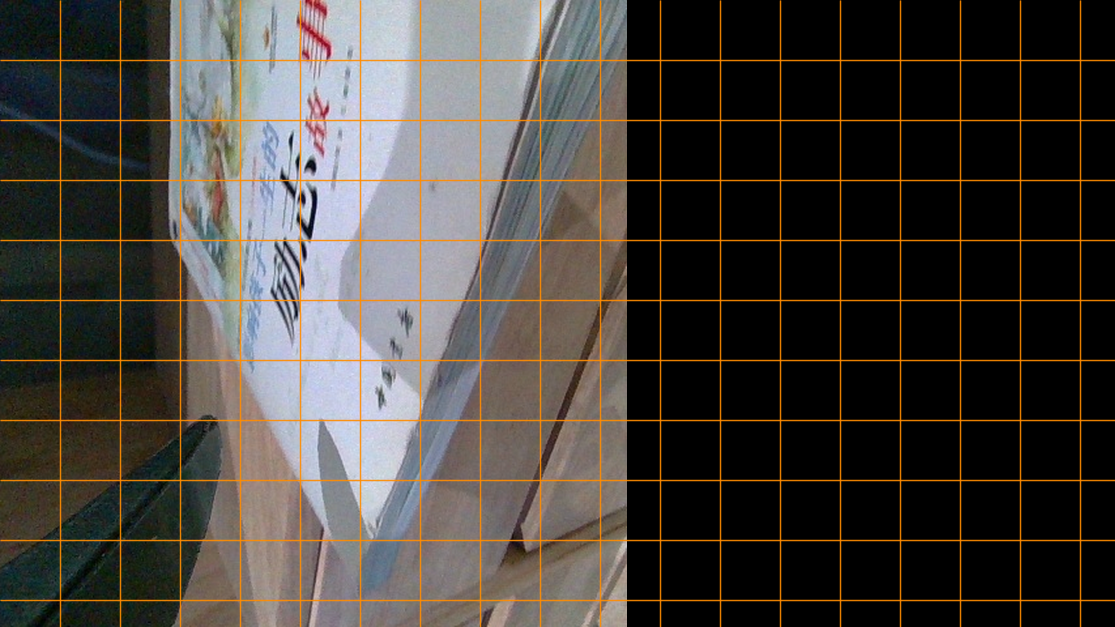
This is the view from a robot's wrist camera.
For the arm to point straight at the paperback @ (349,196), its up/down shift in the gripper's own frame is 36 millimetres up.
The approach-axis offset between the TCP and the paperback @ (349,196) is 35 millimetres.
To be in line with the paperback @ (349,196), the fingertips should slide 16 millimetres to the left.
